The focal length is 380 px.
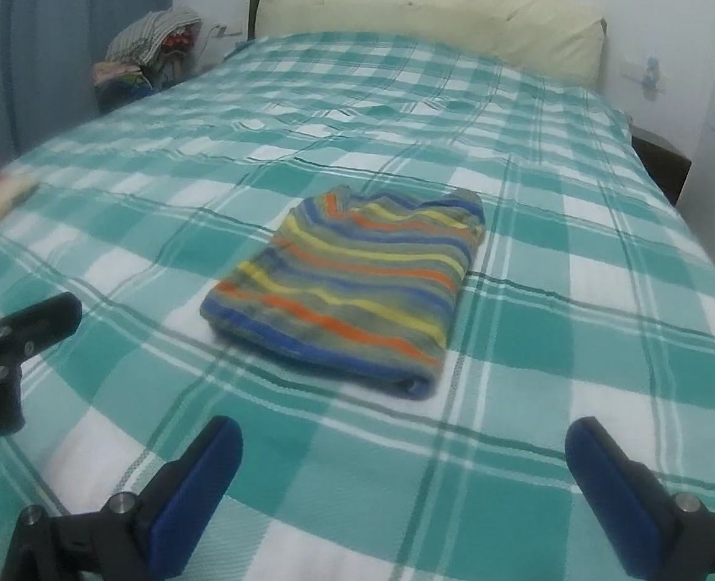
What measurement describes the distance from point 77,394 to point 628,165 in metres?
1.100

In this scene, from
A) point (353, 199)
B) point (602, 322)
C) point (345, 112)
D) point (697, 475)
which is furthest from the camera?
point (345, 112)

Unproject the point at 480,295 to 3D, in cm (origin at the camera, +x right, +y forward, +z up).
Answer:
(11.3, 34.2, -0.4)

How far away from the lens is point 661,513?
0.170 feet

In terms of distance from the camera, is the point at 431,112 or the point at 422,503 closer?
the point at 422,503

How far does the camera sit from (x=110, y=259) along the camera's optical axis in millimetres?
386

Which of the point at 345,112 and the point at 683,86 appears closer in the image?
the point at 345,112

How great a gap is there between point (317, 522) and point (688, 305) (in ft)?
1.428

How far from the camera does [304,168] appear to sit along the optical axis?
0.559m

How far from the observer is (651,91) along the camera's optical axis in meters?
1.209

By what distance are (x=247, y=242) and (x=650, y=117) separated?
1.885 m

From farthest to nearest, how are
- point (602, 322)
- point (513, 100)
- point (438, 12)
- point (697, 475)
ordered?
point (438, 12) > point (513, 100) > point (602, 322) > point (697, 475)

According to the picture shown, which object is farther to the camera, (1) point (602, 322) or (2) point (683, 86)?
(2) point (683, 86)

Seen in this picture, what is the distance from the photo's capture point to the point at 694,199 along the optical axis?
4.159ft

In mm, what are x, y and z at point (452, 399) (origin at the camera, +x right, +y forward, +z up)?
(66, 257, -76)

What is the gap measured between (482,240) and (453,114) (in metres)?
0.681

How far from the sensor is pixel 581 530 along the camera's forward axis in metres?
0.171

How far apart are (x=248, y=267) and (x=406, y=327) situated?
144 mm

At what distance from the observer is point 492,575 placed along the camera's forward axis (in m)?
0.158

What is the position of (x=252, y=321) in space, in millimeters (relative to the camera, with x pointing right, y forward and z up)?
(-80, 284, -23)

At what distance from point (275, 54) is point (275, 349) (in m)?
1.605

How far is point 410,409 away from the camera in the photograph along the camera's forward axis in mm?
251

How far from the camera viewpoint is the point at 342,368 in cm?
26.9
